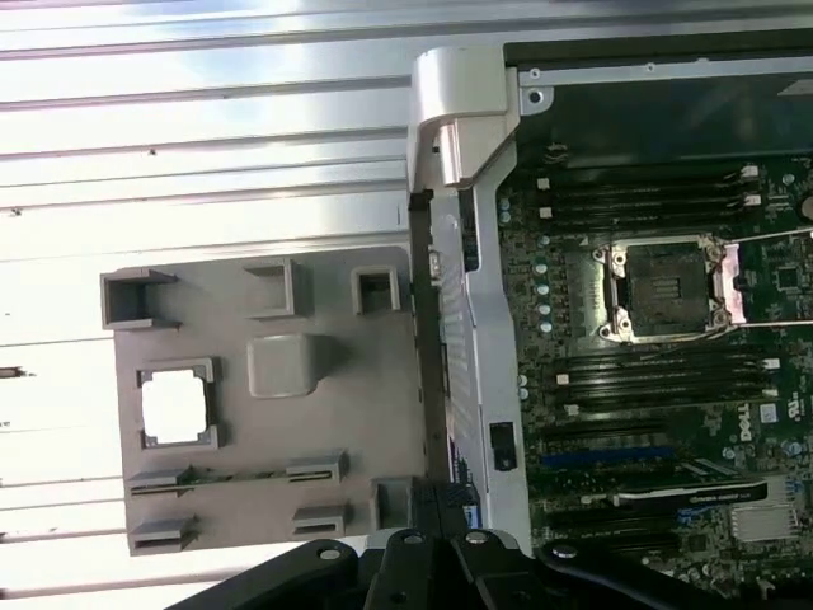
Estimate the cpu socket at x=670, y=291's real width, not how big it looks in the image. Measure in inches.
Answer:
Around 3.6 inches.
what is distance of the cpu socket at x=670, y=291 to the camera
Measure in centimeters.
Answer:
Around 35.9 centimeters.
